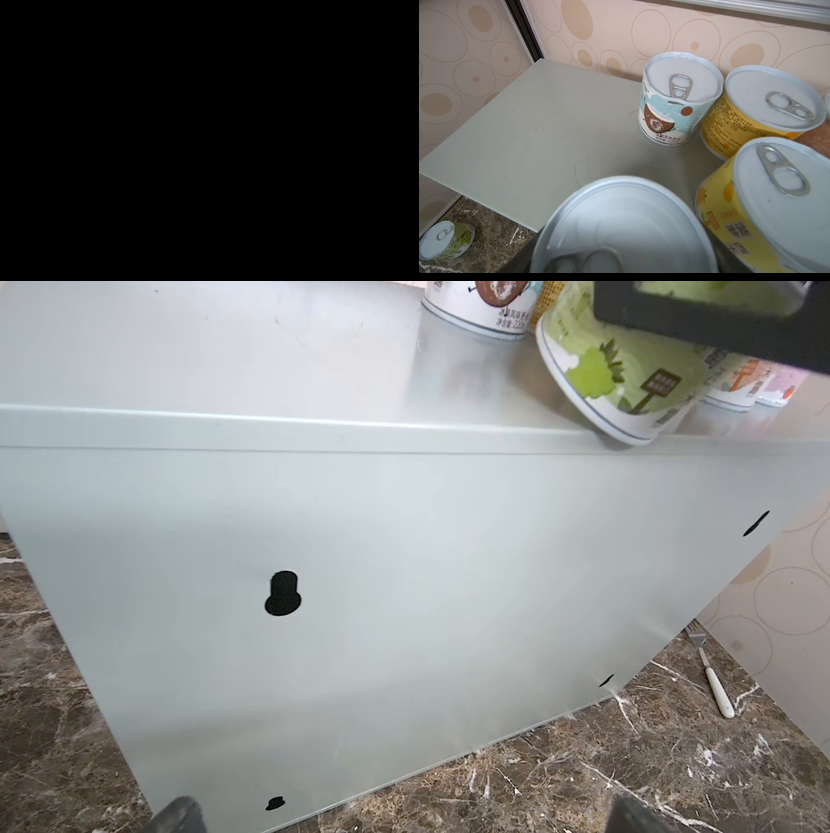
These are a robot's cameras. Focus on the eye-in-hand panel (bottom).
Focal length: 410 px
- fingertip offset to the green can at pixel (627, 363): 8.6 cm to the right, then 9.1 cm up, then 10.9 cm forward.
